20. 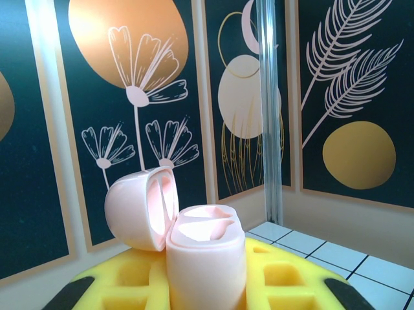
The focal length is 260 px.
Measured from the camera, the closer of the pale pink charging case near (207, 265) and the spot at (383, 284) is the pale pink charging case near (207, 265).
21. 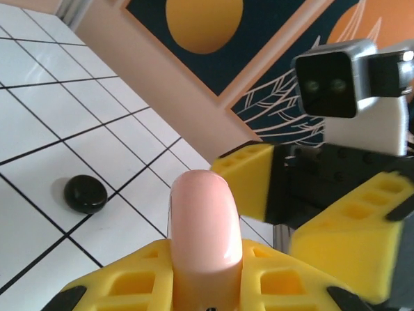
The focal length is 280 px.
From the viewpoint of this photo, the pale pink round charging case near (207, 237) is 2.8 inches away.
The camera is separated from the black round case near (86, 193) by 11.9 inches.
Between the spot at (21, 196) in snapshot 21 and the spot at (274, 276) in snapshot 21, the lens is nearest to the spot at (274, 276) in snapshot 21.
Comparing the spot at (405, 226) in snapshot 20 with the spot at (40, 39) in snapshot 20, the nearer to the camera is the spot at (40, 39) in snapshot 20.
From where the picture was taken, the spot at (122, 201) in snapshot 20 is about 2.8 inches away.
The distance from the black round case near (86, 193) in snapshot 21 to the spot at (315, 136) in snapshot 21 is 20.8 inches.
